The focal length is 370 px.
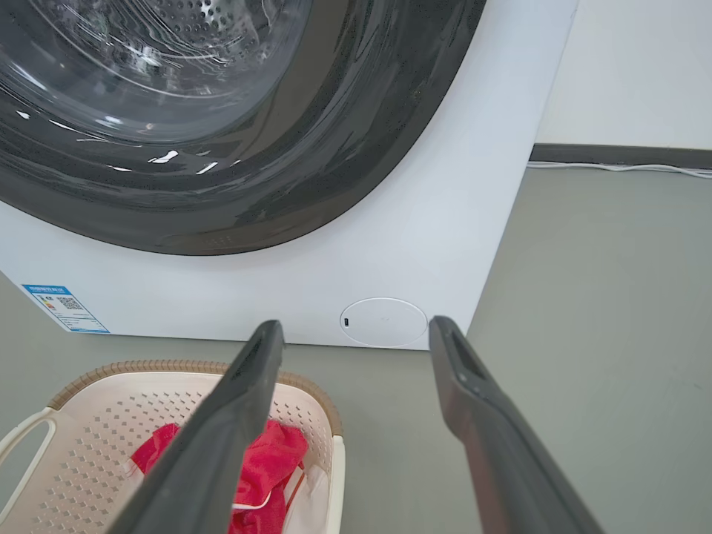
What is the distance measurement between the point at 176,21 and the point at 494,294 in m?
0.534

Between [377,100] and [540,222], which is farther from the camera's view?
[540,222]

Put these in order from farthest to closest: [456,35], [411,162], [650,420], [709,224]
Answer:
[709,224]
[650,420]
[411,162]
[456,35]

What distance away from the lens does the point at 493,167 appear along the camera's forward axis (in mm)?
291

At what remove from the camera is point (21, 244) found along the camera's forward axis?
0.399m

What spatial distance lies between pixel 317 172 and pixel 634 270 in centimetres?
60.7

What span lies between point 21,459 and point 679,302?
973 mm

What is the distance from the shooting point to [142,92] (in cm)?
29.0

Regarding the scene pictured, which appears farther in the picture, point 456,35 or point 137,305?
point 137,305

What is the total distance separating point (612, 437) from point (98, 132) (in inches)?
25.22

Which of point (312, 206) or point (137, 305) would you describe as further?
point (137, 305)

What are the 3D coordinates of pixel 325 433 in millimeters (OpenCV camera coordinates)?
(-30, 165, 357)

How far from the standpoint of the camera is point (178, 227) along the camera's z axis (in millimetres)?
335

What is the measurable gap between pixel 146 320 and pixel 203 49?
39.0cm

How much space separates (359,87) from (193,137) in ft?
0.501

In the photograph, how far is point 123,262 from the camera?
40.9cm

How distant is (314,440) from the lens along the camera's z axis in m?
0.390

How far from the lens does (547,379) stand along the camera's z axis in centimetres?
49.3

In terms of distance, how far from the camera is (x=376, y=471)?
16.68 inches

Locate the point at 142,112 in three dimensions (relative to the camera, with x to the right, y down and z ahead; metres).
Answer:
(-0.179, -0.130, 0.297)

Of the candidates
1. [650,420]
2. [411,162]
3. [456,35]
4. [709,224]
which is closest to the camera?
[456,35]

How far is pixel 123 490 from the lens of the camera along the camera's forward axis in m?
0.399

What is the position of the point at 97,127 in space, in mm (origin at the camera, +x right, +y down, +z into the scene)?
(-219, -118, 298)
